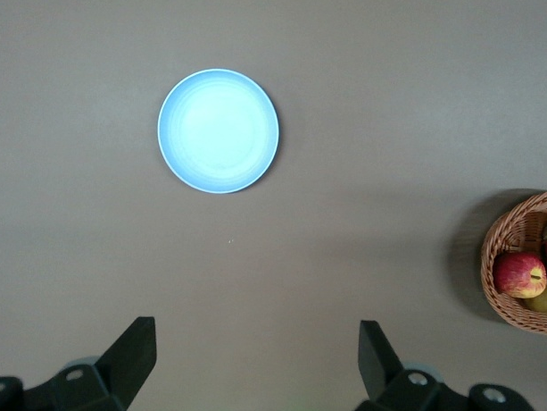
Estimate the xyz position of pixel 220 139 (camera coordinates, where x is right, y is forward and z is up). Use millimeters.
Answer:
(-88, 586, 111)

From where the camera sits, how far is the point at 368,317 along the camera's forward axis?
63.6 cm

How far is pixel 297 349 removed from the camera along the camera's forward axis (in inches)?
25.65

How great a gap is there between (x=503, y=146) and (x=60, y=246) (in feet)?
2.639

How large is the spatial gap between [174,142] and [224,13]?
22.3 centimetres

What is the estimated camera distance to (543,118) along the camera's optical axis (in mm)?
569

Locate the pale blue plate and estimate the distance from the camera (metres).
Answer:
(218, 131), 0.585 metres

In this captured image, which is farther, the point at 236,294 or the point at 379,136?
the point at 236,294

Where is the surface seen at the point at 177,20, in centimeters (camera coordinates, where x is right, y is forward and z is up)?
(-15.7, 56.6, 30.0)

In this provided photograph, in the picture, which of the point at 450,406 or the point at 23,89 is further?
the point at 23,89

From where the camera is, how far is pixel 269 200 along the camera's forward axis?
0.607 meters

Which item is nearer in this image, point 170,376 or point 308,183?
point 308,183

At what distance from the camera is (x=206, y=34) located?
1.860ft

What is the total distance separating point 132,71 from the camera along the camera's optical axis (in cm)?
58.0

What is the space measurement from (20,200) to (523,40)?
0.899 meters

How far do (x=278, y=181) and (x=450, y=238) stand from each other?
321mm

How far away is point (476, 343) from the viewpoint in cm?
63.7

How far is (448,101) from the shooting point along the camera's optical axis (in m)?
0.570
